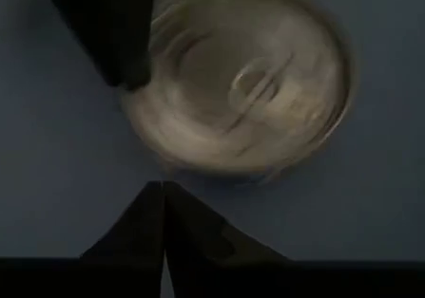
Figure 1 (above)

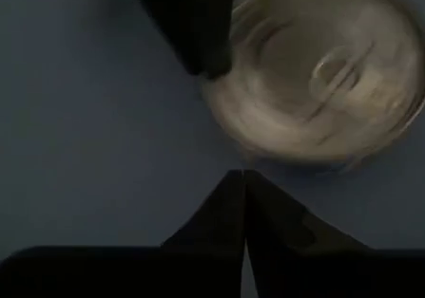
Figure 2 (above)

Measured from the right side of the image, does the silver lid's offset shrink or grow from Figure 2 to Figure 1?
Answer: Grow
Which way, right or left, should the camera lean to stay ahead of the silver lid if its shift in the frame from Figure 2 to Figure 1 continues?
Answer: Left
